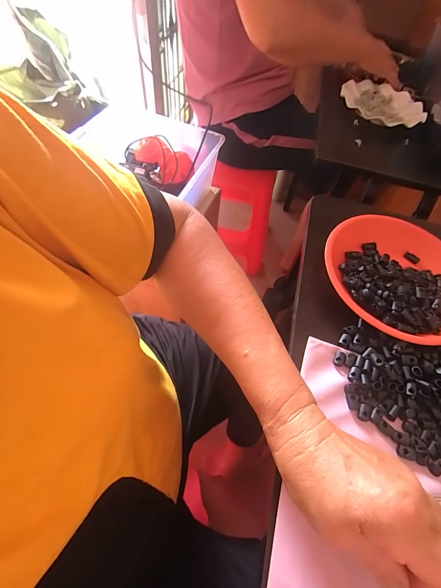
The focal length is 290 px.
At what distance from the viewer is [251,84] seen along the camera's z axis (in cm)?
74.4

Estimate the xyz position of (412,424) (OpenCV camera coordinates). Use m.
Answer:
(0.188, 0.128, 0.268)

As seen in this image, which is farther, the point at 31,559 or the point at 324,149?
the point at 324,149

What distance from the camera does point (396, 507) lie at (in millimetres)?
152

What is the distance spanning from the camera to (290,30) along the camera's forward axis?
49.5 centimetres

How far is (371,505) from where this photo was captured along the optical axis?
15.6 centimetres

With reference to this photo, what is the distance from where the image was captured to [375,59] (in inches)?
25.00

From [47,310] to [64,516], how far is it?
0.384 ft

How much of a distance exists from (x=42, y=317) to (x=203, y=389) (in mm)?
374

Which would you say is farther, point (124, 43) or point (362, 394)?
point (124, 43)

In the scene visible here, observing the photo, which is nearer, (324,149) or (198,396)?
(198,396)

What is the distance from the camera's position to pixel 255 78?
72.5cm

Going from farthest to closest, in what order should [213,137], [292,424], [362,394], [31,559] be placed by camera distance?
[213,137]
[362,394]
[292,424]
[31,559]

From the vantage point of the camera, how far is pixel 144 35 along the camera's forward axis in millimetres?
1103

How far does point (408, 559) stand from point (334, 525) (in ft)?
0.133

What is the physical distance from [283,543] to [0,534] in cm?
18.6

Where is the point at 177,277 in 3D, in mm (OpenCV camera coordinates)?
(-40, -15, 282)

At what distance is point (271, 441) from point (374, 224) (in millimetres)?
338

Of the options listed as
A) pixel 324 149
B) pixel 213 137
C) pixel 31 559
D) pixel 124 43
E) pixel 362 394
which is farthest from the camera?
pixel 124 43

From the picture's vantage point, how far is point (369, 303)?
1.091ft

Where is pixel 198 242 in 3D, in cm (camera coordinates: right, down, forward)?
(-2.0, -4.8, 27.8)

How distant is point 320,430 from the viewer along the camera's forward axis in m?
0.197

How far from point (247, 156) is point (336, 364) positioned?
0.744m
